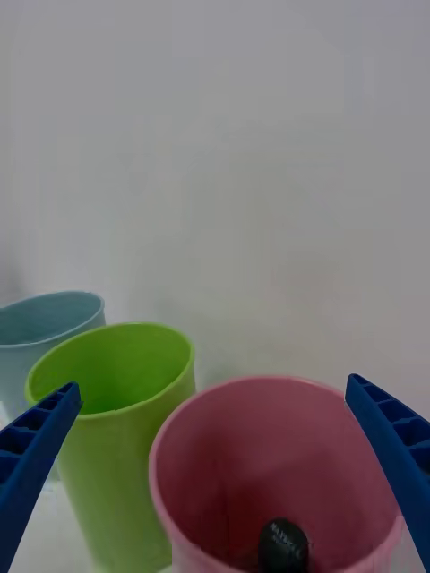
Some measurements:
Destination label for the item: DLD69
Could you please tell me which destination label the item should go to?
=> DLD69
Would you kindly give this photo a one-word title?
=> Containers
Given the spot at pixel (201, 447) and the spot at pixel (311, 357), return the one farther from the camera. Answer in a sentence.
=> The spot at pixel (311, 357) is the more distant one.
How far back from the lens is the pink bin at (268, 421)? Measure in m. Tell me briefly.
=> Somewhere near 0.317 meters.
What's the z-distance of the spot at pixel (142, 189) from the camera? Measure in m. Tell me briefly.
=> 0.521 meters from the camera.
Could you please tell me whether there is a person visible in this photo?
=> No, there is no person visible in the photo.
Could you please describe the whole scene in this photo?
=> Three round, open-topped containers in blue-grey, green and pink stand in a row against a plain pale wall. The pink one is nearest and has a small black object in it. Dark blue gripper fingers show at the left and right edges.
